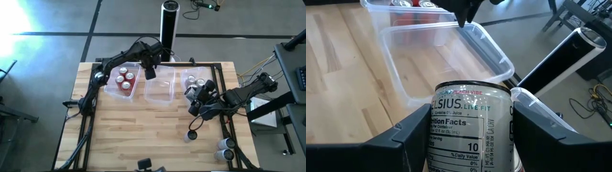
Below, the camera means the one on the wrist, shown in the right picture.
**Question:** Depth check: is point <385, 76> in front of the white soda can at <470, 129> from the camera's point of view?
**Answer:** No.

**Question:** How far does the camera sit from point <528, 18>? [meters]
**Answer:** 2.853 m.

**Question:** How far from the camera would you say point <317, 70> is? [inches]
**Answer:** 14.7 in.

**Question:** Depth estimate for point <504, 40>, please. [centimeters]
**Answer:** 223.4 cm.

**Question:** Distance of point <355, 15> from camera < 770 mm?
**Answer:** Yes.

